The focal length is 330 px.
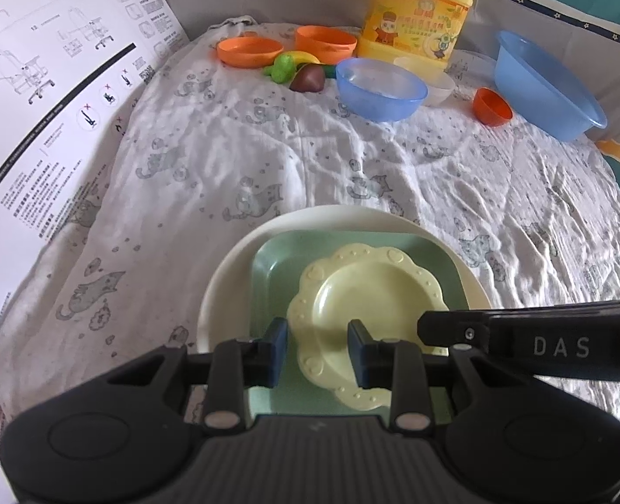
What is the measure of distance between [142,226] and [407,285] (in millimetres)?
197

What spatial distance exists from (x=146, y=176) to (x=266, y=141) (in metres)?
0.116

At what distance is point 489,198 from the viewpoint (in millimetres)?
304

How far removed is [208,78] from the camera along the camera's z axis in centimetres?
35.5

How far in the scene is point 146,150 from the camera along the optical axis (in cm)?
27.2

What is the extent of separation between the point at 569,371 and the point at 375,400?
0.099 metres

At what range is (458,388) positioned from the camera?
0.076 m

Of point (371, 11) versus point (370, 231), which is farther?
point (371, 11)

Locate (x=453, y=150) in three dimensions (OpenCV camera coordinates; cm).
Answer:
(16.8, -11.9, 34.2)

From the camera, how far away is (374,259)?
7.25 inches

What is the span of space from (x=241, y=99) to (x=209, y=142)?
8.5 centimetres

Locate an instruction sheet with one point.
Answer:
(51, 98)

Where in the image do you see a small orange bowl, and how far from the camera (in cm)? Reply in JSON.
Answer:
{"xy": [493, 107], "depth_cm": 40.7}

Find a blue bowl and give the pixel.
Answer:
[381, 89]

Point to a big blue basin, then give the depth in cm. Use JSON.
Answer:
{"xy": [550, 85], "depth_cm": 36.2}

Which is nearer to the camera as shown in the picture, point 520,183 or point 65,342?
point 65,342

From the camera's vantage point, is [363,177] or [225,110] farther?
[225,110]

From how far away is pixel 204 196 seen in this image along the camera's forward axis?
250 mm

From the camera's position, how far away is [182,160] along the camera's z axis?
27.0cm

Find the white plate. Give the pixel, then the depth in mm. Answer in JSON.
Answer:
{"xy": [235, 282], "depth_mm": 194}

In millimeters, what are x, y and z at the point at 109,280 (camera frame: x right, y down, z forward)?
(-143, 21, 200)

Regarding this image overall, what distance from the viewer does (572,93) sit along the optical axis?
1.540 feet

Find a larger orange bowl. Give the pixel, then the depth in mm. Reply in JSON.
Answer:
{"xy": [325, 43], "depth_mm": 383}
